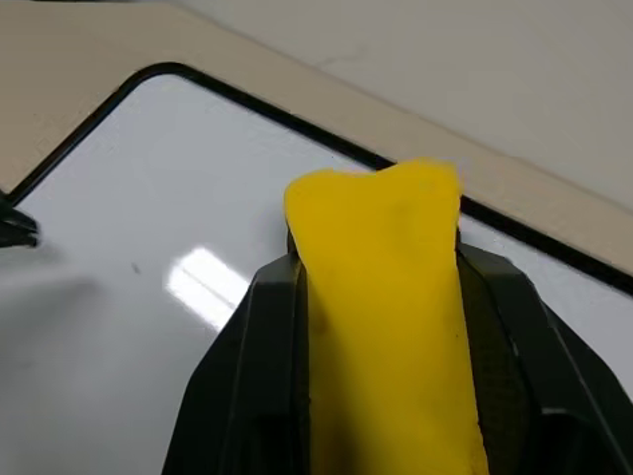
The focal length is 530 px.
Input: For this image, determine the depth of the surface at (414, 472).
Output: Approximately 8.2 centimetres.
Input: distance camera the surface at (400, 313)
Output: That's 9.3 centimetres.
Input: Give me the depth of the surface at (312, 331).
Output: I'd estimate 9.2 centimetres.
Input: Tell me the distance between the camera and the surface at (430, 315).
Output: I'd say 9.2 centimetres.
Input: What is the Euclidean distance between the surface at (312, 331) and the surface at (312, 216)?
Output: Just about 2.4 centimetres.
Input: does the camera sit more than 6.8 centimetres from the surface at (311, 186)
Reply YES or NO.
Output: YES.
